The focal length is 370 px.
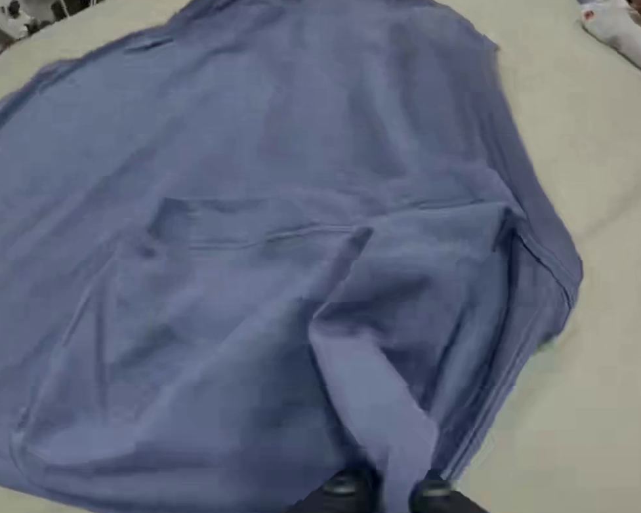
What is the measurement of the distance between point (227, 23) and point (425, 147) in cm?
27.8

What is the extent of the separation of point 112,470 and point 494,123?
9.95 inches

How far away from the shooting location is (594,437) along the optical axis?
0.10 meters

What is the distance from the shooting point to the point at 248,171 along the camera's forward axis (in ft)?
0.60

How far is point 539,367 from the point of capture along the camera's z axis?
0.371 feet

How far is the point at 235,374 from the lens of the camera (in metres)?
0.14

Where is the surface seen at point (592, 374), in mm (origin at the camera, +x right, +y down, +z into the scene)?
(104, 44, 112)

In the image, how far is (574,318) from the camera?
12.3 cm

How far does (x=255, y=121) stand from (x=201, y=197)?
5.8 cm

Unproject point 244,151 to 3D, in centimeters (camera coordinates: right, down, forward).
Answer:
(-4.1, -5.5, 19.1)

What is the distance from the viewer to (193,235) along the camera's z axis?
16.4 centimetres

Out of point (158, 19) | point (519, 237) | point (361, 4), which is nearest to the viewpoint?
point (519, 237)

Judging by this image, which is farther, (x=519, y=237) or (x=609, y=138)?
(x=609, y=138)

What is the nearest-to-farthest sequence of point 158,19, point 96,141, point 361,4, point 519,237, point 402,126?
point 519,237 < point 402,126 < point 96,141 < point 361,4 < point 158,19

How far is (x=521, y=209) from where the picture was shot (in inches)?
5.40

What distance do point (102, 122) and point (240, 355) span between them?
22.5 cm

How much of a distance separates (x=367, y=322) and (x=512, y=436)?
67mm

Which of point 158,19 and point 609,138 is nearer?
point 609,138

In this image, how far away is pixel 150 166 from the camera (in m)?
0.20

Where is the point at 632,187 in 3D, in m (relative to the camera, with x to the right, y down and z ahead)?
(0.173, -0.046, 0.159)

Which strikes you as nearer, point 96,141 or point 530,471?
point 530,471

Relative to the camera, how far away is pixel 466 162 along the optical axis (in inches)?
6.56

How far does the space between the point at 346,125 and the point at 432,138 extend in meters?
0.05
